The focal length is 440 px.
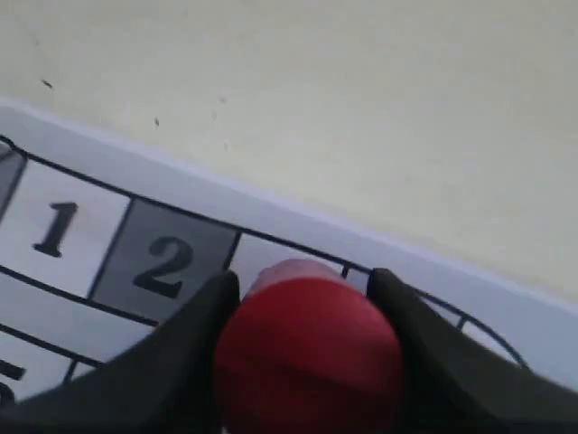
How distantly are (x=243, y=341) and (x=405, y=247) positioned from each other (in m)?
0.115

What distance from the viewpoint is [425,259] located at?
18.0cm

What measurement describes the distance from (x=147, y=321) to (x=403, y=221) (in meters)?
0.110

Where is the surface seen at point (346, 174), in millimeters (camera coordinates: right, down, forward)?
(25, -10, 186)

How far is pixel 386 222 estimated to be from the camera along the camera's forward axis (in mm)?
183

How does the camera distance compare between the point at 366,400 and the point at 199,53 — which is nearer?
the point at 366,400

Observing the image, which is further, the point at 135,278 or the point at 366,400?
the point at 135,278

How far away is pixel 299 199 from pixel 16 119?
123 millimetres

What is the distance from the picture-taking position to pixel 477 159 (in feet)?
0.617

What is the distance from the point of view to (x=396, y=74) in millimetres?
194

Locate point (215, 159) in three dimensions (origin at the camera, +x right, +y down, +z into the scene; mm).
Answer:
(-30, -17, 187)

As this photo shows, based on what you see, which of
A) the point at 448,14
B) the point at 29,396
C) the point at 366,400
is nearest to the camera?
the point at 366,400

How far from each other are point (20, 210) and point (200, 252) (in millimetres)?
76

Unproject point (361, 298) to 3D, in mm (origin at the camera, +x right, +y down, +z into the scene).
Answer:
(14, 18, 83)

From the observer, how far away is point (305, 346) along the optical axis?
3.12 inches

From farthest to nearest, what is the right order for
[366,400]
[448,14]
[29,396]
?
[448,14] → [29,396] → [366,400]

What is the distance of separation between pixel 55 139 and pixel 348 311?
0.158 meters

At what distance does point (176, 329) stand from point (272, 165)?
0.364ft

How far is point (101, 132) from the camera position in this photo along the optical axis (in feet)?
0.619

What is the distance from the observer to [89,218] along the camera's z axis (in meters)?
0.183

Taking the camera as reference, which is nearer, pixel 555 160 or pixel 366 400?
pixel 366 400

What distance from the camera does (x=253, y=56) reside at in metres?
0.195

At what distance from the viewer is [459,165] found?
0.187m
